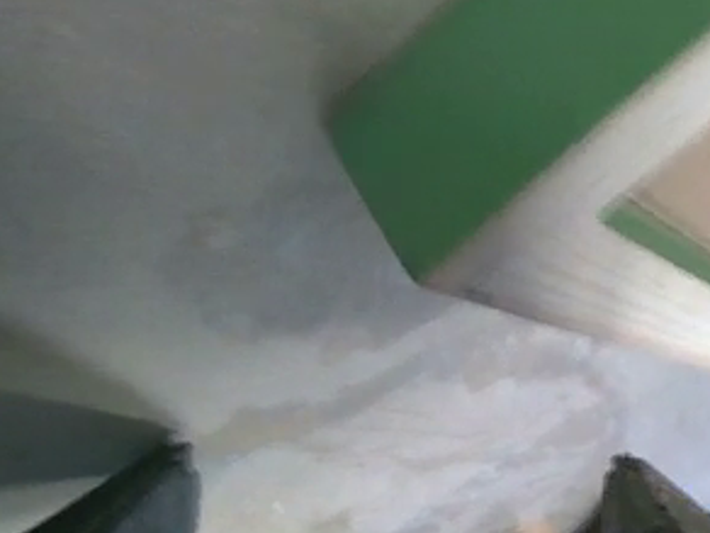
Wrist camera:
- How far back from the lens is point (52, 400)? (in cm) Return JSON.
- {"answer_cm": 12.3}
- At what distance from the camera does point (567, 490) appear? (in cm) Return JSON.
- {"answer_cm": 32.8}
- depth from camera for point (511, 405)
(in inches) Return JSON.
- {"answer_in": 8.5}
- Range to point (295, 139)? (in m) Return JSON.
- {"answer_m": 0.104}
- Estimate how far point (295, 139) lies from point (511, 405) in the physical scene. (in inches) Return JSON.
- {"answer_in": 4.9}
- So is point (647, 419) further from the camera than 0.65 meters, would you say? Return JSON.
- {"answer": false}
